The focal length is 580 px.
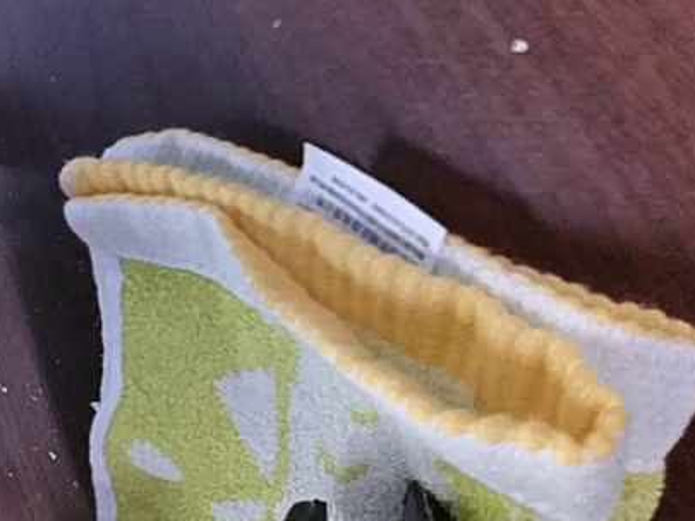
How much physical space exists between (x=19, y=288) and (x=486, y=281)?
7.51 inches

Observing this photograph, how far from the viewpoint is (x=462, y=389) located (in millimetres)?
85

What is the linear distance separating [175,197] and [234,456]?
0.06 meters

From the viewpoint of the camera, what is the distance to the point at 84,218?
0.13 meters

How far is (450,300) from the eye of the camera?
85mm

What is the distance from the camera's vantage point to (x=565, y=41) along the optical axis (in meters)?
0.08

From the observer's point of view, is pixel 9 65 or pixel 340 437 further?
pixel 9 65

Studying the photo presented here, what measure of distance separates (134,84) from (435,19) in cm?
8.9

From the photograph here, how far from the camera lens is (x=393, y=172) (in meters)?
0.10

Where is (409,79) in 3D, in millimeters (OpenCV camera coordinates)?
(11, -31, 96)

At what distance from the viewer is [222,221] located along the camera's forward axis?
0.336 ft

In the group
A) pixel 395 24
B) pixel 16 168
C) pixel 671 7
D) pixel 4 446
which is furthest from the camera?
pixel 4 446

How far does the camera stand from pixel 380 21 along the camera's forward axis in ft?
0.32

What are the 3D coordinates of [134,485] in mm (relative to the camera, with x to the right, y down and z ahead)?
(-61, 65, 152)

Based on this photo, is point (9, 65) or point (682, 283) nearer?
point (682, 283)

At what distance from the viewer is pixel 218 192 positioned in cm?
10.6

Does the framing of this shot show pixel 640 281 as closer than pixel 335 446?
Yes

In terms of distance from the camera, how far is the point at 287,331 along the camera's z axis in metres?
0.10

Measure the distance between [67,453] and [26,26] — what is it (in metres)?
0.16

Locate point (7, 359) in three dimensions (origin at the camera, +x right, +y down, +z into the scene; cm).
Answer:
(-14.7, 4.5, 22.2)

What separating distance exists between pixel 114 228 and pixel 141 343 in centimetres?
2.9

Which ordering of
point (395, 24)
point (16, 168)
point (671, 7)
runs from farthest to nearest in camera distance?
point (16, 168) → point (395, 24) → point (671, 7)
